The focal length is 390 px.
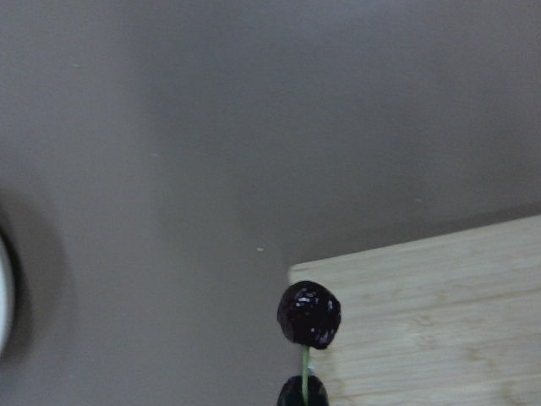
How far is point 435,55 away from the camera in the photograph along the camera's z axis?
9.70 inches

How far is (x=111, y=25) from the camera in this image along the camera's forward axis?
0.29m

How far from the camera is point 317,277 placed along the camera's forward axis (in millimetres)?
248

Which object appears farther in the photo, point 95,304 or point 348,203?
point 95,304

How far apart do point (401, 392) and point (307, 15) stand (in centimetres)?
24.8

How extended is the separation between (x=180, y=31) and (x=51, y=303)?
0.757 feet

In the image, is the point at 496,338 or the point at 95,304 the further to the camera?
the point at 95,304

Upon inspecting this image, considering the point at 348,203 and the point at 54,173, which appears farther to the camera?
the point at 54,173

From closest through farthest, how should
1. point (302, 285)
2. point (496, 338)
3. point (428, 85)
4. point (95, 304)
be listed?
point (302, 285) < point (496, 338) < point (428, 85) < point (95, 304)

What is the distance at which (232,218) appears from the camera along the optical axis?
0.908 ft

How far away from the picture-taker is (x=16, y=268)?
313 millimetres

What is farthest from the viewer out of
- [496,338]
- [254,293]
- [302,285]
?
[254,293]

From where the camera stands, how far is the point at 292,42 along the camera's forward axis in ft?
0.86

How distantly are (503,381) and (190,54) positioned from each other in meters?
0.29

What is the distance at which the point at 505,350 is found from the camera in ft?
0.74

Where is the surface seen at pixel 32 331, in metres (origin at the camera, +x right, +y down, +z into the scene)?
(-0.192, 0.105, 0.313)

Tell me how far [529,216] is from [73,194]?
31.7 centimetres

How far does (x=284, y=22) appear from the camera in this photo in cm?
26.4

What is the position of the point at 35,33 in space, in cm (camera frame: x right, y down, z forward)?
(-18.3, -13.1, 30.2)

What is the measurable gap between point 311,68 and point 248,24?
0.177 ft

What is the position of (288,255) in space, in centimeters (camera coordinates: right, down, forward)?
(1.2, 3.7, 27.0)

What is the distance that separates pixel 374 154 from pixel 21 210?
0.27 metres

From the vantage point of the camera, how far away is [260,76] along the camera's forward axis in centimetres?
26.9
